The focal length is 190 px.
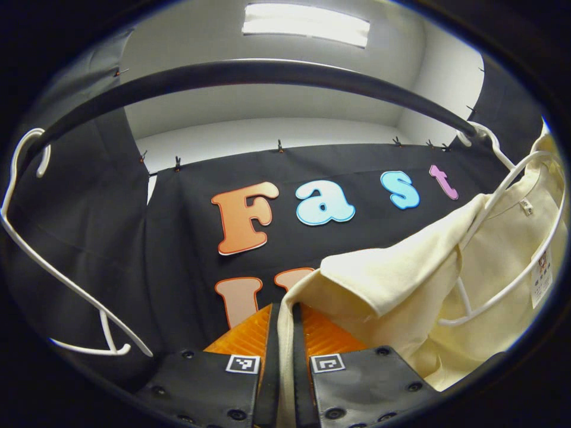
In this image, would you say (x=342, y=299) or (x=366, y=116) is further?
(x=366, y=116)

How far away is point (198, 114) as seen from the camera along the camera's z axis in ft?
4.782

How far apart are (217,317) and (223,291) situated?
0.103 meters

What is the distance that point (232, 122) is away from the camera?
5.370ft

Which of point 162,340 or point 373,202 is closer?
point 162,340

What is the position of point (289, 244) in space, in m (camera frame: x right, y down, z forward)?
(0.015, 0.117, 0.642)

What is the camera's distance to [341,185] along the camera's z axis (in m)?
0.760

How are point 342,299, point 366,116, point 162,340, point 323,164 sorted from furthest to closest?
point 366,116, point 323,164, point 162,340, point 342,299

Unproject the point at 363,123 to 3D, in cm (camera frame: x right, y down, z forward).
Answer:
(94.4, -125.4, 193.5)

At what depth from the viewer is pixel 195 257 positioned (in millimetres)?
629

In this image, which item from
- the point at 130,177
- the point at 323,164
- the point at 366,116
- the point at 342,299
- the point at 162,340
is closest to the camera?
the point at 342,299

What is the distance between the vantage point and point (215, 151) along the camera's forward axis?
53.08 inches

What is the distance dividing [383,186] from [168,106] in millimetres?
1883

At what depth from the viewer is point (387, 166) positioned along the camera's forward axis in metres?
0.823

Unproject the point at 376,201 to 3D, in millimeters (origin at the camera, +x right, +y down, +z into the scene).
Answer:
(359, -55, 692)

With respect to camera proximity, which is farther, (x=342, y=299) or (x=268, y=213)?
(x=268, y=213)

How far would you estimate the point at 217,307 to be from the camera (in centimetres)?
52.2

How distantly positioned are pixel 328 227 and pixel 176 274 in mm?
583

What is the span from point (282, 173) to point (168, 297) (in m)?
0.745

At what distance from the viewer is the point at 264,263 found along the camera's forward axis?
60.6cm

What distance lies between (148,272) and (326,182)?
2.700 ft

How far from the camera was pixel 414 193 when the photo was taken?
0.695 metres

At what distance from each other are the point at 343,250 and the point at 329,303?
491 mm
